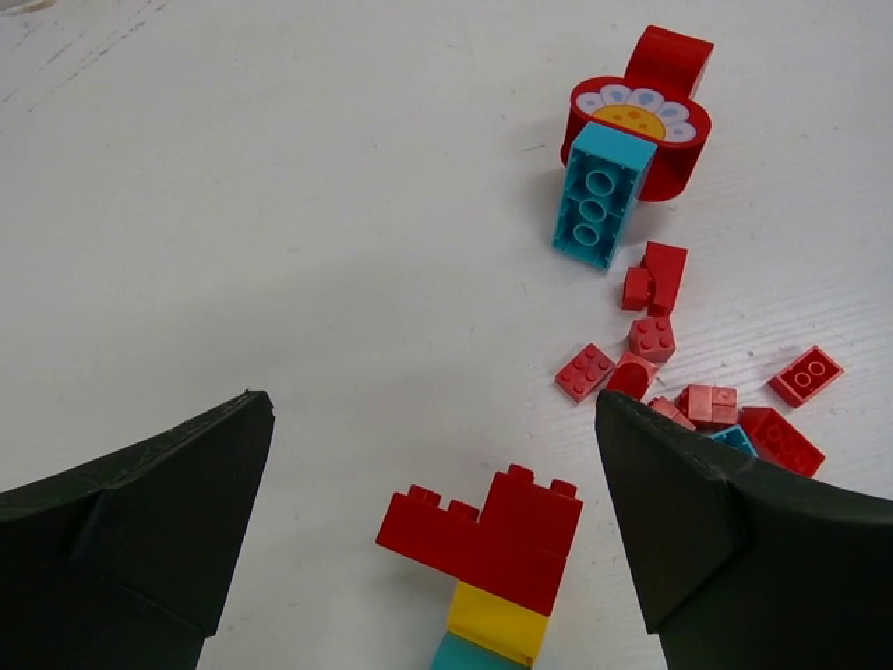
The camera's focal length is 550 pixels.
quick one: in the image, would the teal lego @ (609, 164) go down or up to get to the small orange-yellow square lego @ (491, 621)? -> down
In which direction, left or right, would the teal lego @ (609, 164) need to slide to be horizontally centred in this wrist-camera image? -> left
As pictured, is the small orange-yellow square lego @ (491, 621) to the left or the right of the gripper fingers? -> right
